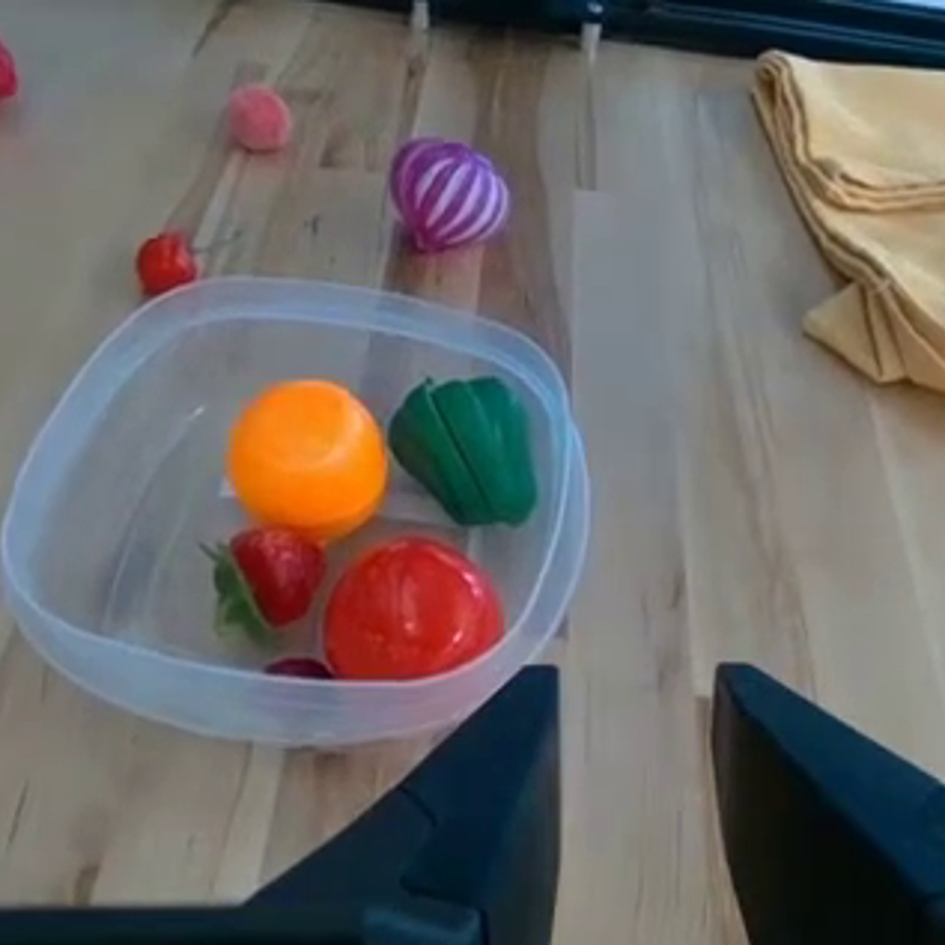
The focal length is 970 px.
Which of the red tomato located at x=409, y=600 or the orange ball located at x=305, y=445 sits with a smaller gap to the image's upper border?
the orange ball
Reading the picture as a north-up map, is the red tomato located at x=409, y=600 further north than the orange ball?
no
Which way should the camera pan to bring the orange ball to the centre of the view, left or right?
left
